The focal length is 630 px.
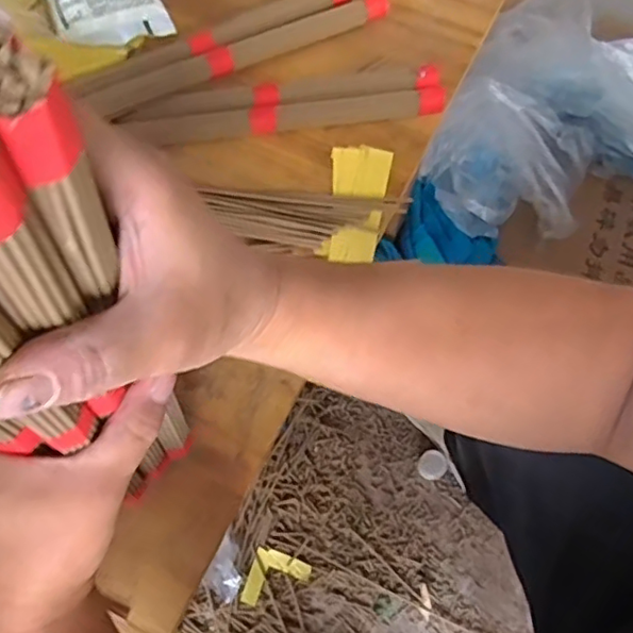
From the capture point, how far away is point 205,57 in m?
0.52

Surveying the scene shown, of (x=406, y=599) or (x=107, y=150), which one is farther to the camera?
(x=406, y=599)

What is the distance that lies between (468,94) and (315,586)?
654 millimetres

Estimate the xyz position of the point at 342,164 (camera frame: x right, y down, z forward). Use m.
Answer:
(0.021, -0.126, 0.524)

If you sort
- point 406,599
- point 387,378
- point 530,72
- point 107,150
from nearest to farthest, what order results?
point 107,150
point 387,378
point 406,599
point 530,72

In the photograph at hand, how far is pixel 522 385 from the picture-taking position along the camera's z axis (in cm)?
31.1

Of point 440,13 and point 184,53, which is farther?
point 440,13

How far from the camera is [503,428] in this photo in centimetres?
32.6

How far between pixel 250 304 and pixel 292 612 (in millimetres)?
647

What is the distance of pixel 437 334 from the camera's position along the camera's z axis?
0.30m

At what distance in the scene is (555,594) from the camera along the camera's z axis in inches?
17.77

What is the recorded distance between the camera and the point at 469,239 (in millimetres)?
923

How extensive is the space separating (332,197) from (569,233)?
56.4 centimetres

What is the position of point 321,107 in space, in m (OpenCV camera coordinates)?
(0.004, -0.177, 0.535)

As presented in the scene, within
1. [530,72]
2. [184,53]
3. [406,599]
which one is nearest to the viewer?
[184,53]

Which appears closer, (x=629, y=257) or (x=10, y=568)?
(x=10, y=568)

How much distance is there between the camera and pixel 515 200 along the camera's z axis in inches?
35.41

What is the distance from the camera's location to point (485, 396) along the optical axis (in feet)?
1.02

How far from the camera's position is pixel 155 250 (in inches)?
8.54

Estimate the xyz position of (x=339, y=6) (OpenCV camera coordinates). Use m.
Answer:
(0.020, -0.274, 0.562)

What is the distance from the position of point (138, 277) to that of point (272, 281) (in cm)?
7.1

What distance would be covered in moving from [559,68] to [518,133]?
122 mm

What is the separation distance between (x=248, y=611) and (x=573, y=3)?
3.059 feet
